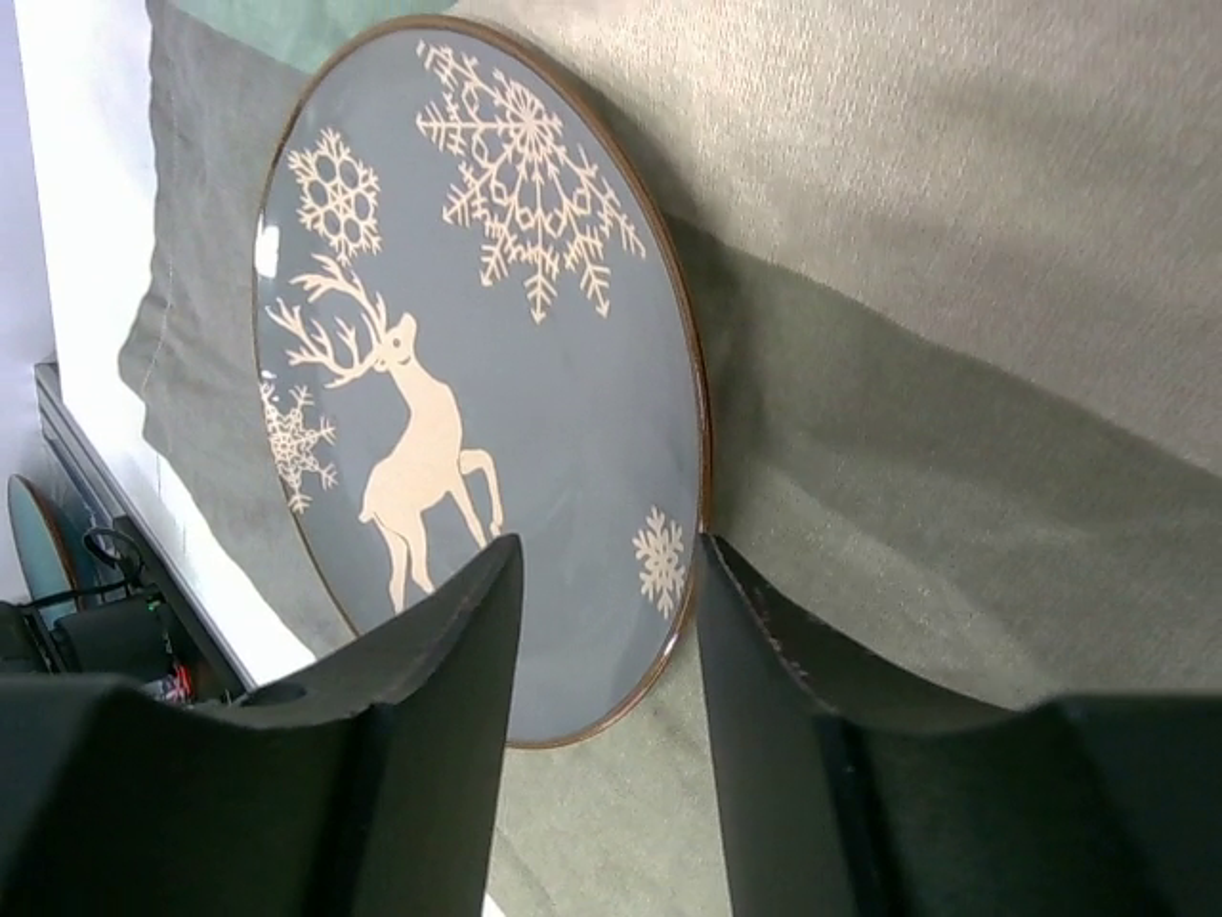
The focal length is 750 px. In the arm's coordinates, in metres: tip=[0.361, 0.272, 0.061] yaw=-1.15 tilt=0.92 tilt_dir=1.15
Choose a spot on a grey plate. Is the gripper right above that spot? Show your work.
Grey plate: pixel (478, 348)
Where the gripper would land: (729, 505)
Error right in the picture ≈ -0.090 m
Error up in the picture ≈ 0.033 m
Picture right, in the arm's axes = (cos(yaw), sin(yaw)) = (cos(-1.15), sin(-1.15)) = (0.408, -0.913)
Picture up, in the arm's axes = (-sin(yaw), cos(yaw)) = (0.913, 0.408)
Move = error right · picture right + error up · picture up = -0.090 · (0.408, -0.913) + 0.033 · (0.913, 0.408) = (-0.007, 0.096) m
Goal = tip + move = (0.361, 0.272) + (-0.007, 0.096) = (0.354, 0.368) m
Length of the move = √((-0.007)² + 0.096²) = 0.096 m
Lined up (within 0.02 m)? 0.096 ≥ 0.02, so no
